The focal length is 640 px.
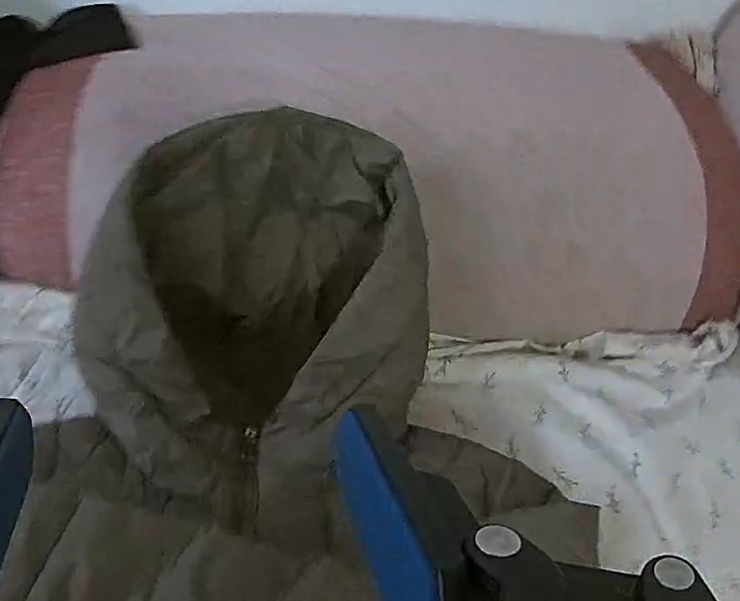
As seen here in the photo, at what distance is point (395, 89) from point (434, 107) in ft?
0.134

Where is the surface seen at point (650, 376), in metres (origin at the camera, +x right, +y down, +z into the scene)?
(0.294, 0.080, 0.611)

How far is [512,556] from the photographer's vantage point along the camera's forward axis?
0.084 m

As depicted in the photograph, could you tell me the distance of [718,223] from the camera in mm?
619

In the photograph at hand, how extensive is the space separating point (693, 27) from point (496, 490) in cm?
67.2

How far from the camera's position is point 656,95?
0.646 m

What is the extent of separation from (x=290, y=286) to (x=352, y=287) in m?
0.054

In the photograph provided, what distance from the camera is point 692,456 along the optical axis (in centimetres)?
54.9

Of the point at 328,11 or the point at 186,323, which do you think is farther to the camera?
the point at 328,11

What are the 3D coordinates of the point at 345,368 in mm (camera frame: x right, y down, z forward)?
(-17, 49, 468)

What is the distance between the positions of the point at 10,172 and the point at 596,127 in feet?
1.889

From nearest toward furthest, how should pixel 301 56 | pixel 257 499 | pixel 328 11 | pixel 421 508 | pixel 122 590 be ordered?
pixel 421 508
pixel 122 590
pixel 257 499
pixel 301 56
pixel 328 11

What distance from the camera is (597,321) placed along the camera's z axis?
2.054 feet

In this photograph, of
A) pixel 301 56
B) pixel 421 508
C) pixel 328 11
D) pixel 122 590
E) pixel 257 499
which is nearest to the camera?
pixel 421 508

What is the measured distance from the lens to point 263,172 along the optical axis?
1.502ft

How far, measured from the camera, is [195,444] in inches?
17.68

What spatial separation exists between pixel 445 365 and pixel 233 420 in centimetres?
21.0

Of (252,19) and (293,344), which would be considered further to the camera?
(252,19)

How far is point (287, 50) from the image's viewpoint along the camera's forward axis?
2.002 feet

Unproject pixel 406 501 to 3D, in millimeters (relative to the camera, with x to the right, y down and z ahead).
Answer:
(7, 31, 98)

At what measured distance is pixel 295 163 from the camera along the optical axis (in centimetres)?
46.7

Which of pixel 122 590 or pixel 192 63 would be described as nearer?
pixel 122 590

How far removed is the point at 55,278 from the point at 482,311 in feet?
1.312
